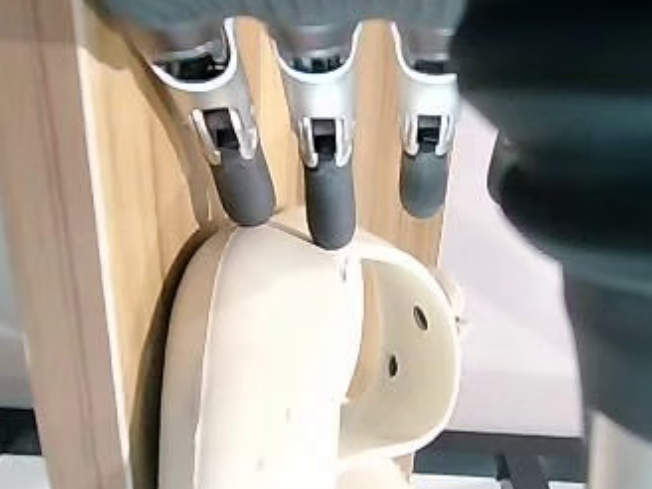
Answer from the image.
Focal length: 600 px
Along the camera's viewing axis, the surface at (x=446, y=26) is 73mm out.
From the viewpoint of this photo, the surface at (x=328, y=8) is 72mm away.
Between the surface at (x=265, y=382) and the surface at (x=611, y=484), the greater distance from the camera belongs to the surface at (x=265, y=382).
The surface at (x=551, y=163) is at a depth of 56mm.
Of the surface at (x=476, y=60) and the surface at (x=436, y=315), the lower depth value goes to the surface at (x=476, y=60).
